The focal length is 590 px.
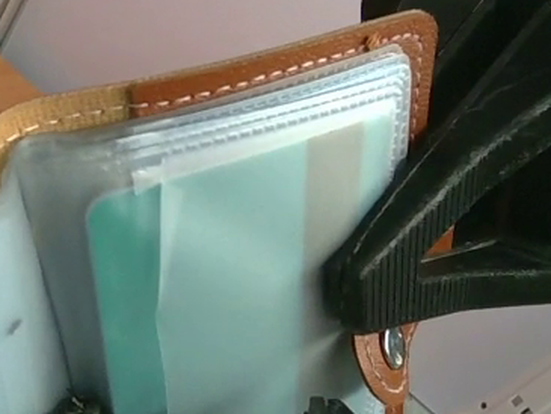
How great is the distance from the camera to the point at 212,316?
85 millimetres

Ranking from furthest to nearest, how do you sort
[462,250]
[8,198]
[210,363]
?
[462,250] > [210,363] > [8,198]

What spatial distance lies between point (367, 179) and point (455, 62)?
0.151ft

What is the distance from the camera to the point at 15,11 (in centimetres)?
83.6

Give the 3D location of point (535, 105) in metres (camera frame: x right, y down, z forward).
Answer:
(0.045, -0.018, 0.109)

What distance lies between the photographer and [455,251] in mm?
129

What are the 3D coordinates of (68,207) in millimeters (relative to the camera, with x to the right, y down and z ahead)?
(-24, 0, 67)

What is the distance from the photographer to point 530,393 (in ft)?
1.553

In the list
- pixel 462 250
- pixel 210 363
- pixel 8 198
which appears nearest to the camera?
pixel 8 198

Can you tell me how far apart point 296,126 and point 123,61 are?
31.25 inches

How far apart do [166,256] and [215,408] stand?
0.030m

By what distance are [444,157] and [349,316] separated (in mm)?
32

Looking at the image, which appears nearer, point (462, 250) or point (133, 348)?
point (133, 348)

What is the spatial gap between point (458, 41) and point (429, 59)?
0.030 m

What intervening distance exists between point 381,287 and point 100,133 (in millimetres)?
55

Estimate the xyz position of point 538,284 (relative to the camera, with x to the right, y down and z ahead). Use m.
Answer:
(0.054, 0.016, 0.130)

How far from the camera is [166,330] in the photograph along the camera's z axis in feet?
0.263

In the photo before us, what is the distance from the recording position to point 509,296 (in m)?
0.127

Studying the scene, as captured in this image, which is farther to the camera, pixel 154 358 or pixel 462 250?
pixel 462 250

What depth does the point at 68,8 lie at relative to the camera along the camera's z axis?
82.2 centimetres

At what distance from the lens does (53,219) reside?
0.224 feet

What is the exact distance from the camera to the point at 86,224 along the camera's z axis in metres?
0.068

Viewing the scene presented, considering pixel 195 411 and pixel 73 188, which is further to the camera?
pixel 195 411
